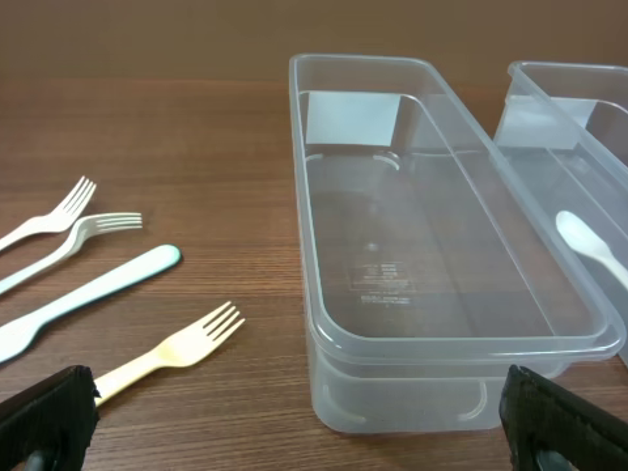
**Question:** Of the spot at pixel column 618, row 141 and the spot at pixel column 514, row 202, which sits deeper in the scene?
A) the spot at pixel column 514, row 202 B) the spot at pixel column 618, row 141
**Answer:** B)

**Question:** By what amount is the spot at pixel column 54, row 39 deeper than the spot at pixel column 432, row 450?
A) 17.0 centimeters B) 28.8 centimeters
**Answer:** B)

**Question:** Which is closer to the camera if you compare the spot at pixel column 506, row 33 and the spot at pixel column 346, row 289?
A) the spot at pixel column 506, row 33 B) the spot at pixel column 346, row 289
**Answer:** B)

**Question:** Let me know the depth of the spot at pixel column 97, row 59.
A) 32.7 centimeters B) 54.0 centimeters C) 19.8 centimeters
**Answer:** B)

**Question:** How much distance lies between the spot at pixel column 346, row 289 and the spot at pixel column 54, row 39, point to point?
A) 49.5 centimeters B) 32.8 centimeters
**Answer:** A)

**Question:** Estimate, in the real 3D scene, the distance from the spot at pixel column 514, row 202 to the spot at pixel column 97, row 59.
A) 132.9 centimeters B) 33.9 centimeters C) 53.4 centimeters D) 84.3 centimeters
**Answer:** C)

